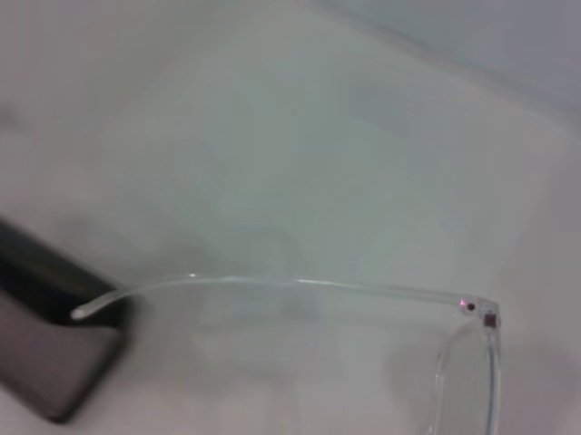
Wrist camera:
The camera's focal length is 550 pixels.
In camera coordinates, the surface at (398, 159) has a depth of 43.8 cm.
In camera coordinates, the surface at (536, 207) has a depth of 41.0 cm.
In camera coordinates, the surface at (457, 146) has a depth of 44.7 cm.
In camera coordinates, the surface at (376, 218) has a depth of 40.4 cm.
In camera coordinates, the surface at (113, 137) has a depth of 45.4 cm.
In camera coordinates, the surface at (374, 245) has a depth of 39.1 cm.
